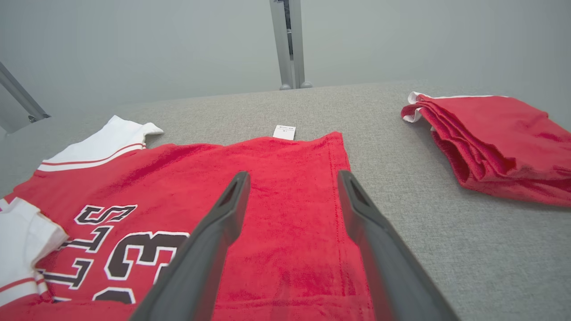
Could you check which is nearer to the camera, the spot at pixel x=45, y=67 or the spot at pixel x=155, y=110?
=> the spot at pixel x=155, y=110
How far into the scene is the spot at pixel x=165, y=44, counting from the camera? (Unit: centimetres)
=> 66.2 centimeters
What depth does the camera see the spot at pixel x=110, y=26 at? (Unit: centimetres)
=> 62.8 centimeters
Which is closer: the spot at pixel x=291, y=213, the spot at pixel x=85, y=21?
=> the spot at pixel x=291, y=213
From where this photo was taken, how far away is the spot at pixel x=313, y=225? (Unit: centimetres)
=> 19.6 centimeters
